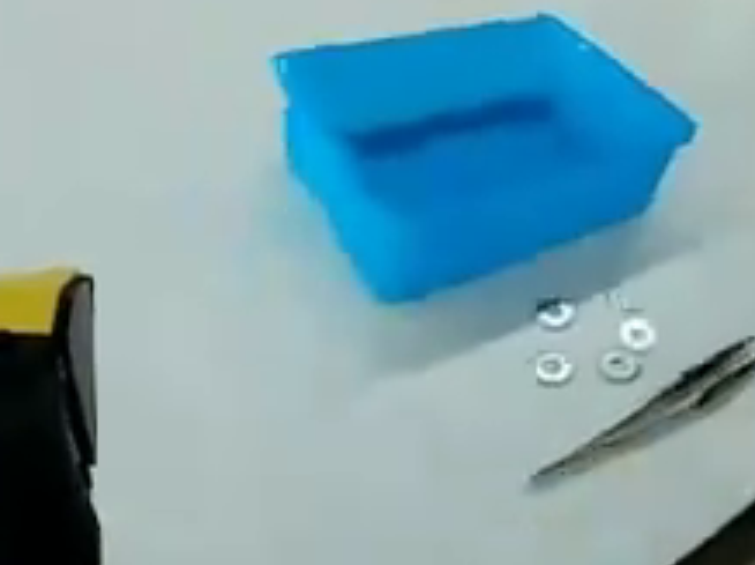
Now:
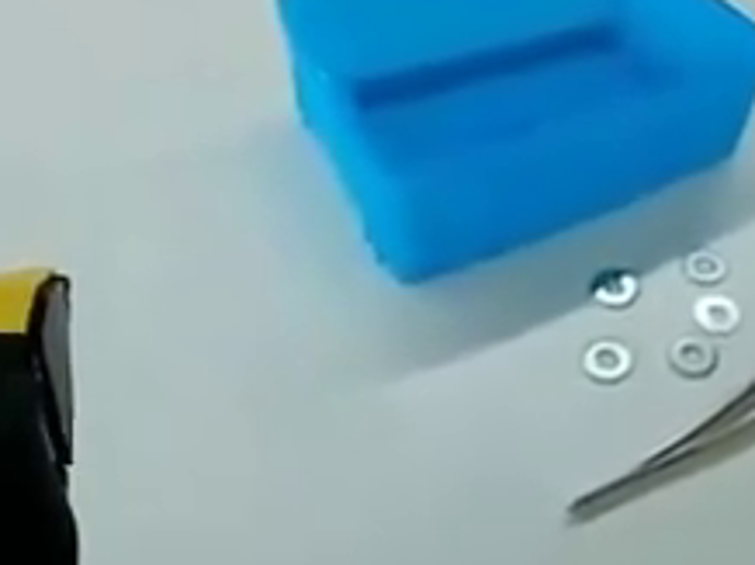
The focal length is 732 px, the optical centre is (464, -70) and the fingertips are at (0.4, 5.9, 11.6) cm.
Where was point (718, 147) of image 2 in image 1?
[637, 202]
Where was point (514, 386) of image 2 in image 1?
[474, 387]
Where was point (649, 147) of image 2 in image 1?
[582, 201]
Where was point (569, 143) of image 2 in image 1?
[526, 196]
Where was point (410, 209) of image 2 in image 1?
[394, 244]
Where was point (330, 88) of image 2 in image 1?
[324, 141]
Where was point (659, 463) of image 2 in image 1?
[595, 446]
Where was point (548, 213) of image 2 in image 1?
[501, 251]
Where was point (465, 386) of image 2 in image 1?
[434, 387]
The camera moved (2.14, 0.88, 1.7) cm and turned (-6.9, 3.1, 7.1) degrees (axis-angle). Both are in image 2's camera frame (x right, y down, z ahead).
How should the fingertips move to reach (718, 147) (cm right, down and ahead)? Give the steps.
In image 1: (637, 202)
Lens distortion: too large to triangulate
Depth by eye ≈ 27.7 cm
Right of the camera ≈ 10.4 cm
Down from the camera ≈ 8.8 cm
From the fingertips = (right, down, depth) − fingertips = (10.4, 8.8, 27.7) − (0.4, 5.9, 11.6) = (10.0, 2.9, 16.1) cm
Would the fingertips close on that exact spot? no
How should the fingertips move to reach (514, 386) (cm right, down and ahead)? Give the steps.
In image 1: (474, 387)
Lens distortion: too large to triangulate
Depth by eye ≈ 19.0 cm
Right of the camera ≈ 1.5 cm
Down from the camera ≈ 13.7 cm
From the fingertips = (right, down, depth) − fingertips = (1.5, 13.7, 19.0) − (0.4, 5.9, 11.6) = (1.1, 7.8, 7.4) cm
Would the fingertips close on that exact spot? no
